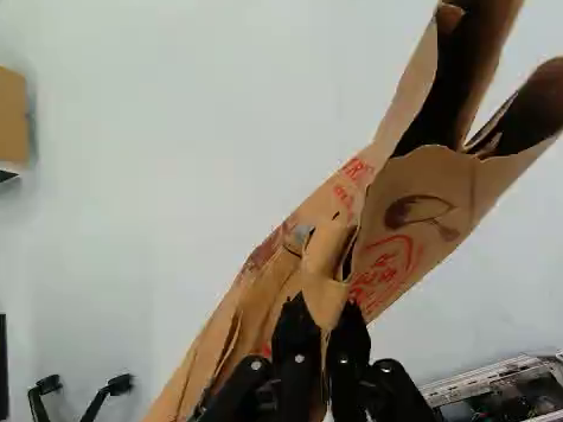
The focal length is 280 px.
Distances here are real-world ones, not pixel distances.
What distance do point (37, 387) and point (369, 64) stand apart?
170.9cm

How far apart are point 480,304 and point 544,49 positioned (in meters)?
0.729

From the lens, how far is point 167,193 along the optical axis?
45.18 inches

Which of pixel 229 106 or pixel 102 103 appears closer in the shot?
pixel 229 106

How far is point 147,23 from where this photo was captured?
1306 mm

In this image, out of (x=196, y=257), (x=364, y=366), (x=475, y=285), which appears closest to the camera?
(x=364, y=366)

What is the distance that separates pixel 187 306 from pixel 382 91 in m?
0.976

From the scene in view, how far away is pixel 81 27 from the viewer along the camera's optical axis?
1456mm

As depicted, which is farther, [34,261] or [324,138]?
[34,261]

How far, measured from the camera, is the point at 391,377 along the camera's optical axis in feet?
0.351

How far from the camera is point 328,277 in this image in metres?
0.136

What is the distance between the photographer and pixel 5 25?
5.562 ft

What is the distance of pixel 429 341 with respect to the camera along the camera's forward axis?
2.363 ft

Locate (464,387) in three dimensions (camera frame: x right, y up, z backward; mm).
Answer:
(451, -435, -607)

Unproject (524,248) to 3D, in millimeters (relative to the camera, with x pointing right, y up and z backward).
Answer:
(648, -95, -674)

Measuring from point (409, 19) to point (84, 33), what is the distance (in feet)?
4.474

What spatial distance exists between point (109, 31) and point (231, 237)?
1.061 metres

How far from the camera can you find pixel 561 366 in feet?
1.726

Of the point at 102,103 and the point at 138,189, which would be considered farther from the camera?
the point at 102,103

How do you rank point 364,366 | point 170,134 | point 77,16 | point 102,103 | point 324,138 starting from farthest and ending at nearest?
point 77,16 → point 102,103 → point 170,134 → point 324,138 → point 364,366

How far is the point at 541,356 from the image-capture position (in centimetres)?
56.4

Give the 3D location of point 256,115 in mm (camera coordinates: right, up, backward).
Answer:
(-81, 327, -1053)

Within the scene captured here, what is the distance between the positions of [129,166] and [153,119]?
8.15 inches
